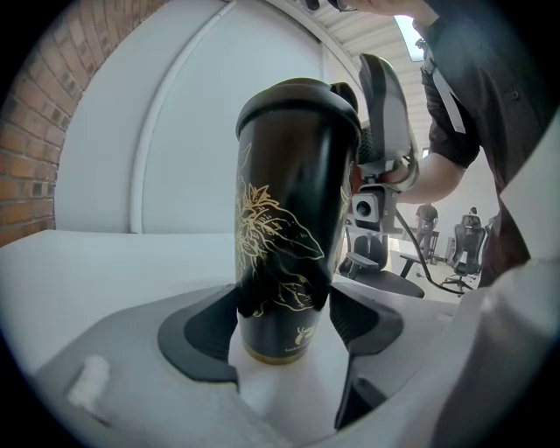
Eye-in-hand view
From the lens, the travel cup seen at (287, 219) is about 0.071 m away.
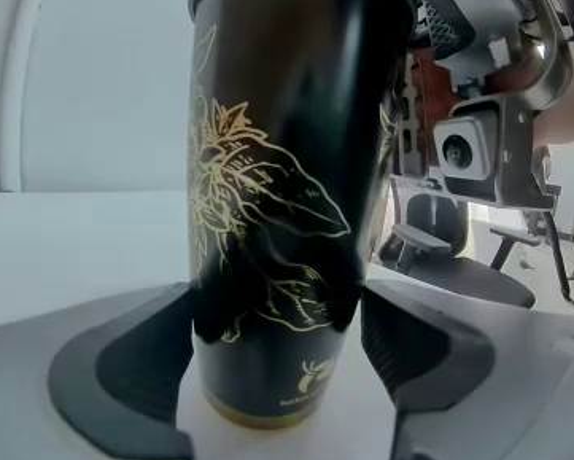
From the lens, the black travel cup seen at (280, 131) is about 0.065 m away.
